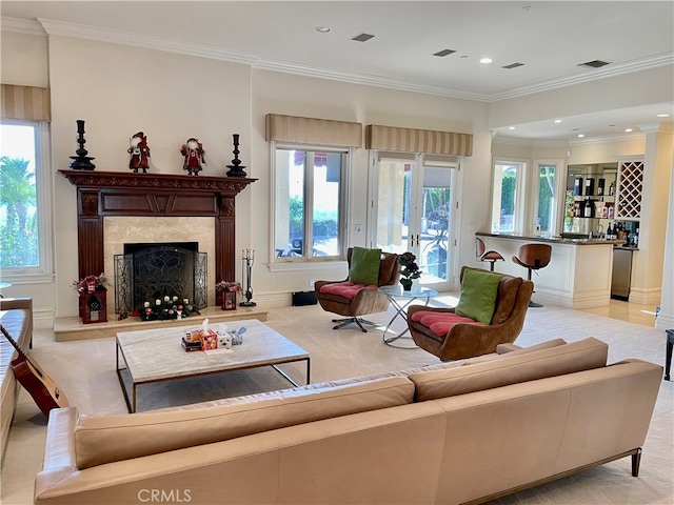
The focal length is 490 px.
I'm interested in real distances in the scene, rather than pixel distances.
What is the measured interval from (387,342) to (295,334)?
3.30 ft

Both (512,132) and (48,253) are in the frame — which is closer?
(48,253)

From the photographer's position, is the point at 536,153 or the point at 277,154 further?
the point at 536,153

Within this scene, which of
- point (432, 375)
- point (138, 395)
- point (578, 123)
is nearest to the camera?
point (432, 375)

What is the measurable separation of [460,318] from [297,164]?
348 centimetres

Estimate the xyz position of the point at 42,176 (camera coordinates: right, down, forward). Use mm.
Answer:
(-3182, -825, 5352)

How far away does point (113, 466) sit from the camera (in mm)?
1483

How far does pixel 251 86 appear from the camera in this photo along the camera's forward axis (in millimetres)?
6199

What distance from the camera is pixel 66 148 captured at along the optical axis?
207 inches

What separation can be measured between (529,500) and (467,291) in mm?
2060

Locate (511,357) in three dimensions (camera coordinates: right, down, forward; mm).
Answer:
(844, 507, 2396)

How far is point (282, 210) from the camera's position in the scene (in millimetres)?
6707

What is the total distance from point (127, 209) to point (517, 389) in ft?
15.2

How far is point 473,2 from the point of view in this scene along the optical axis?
4273 mm

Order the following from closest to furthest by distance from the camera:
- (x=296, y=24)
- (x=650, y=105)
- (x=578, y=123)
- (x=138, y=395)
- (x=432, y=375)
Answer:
(x=432, y=375)
(x=138, y=395)
(x=296, y=24)
(x=650, y=105)
(x=578, y=123)

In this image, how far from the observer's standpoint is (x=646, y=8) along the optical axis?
170 inches

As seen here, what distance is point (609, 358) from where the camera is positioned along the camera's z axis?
15.2 feet

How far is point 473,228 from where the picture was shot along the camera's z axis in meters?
8.24

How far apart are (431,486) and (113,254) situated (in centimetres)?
460

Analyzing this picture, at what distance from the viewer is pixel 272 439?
1.67 metres

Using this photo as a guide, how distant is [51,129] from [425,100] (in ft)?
16.6

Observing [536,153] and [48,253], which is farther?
[536,153]

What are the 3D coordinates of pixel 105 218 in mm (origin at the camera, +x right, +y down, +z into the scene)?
(-2521, -373, 5398)
